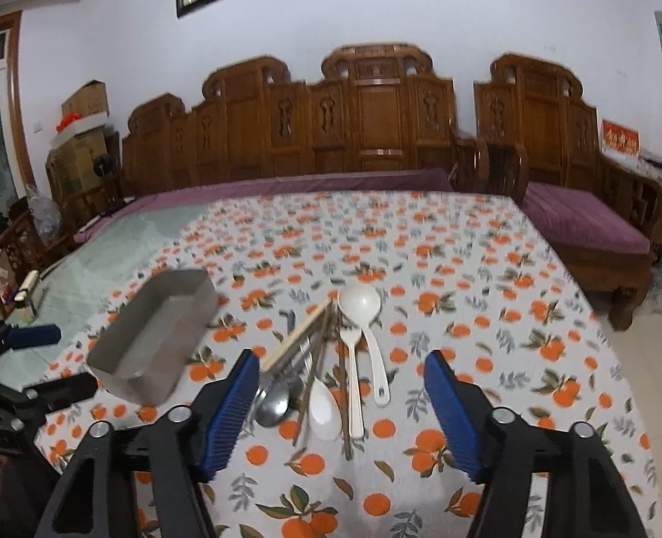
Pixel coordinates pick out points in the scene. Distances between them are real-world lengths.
| distance from the point at (521, 387) to the point at (322, 109) | 1405 mm |
| depth offset the point at (88, 253) relative to the point at (521, 387) | 478 mm |
| the point at (385, 290) depth from viewpoint | 414 mm |
| measured depth of the point at (528, 129) | 1071 mm |
| camera-to-point at (547, 106) distance | 989 mm |
| farther from lens, the point at (322, 109) or the point at (350, 254) | the point at (322, 109) |
